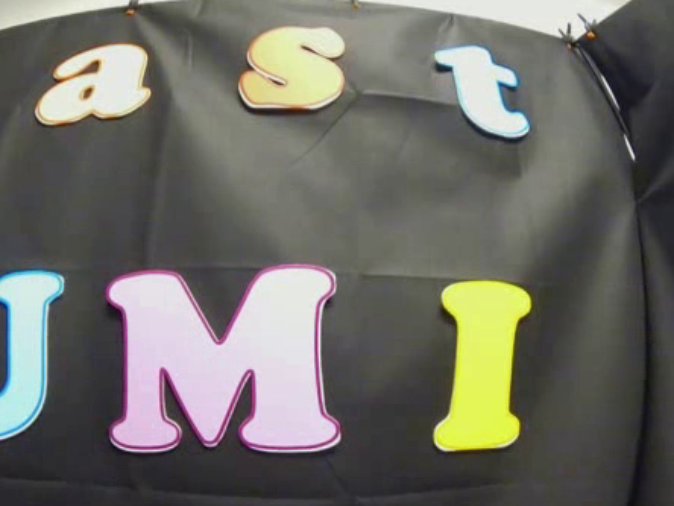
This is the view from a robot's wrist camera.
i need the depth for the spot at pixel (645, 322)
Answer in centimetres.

82.8 cm

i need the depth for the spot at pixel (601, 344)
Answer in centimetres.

80.9 cm

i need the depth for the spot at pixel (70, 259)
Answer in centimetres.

72.6 cm

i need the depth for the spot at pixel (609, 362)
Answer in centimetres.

79.9 cm

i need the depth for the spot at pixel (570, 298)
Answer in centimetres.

84.5 cm

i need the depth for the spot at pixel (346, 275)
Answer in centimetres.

78.7 cm

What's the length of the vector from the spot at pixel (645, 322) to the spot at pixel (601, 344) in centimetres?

12.8 cm

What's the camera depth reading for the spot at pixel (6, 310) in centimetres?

67.6 cm

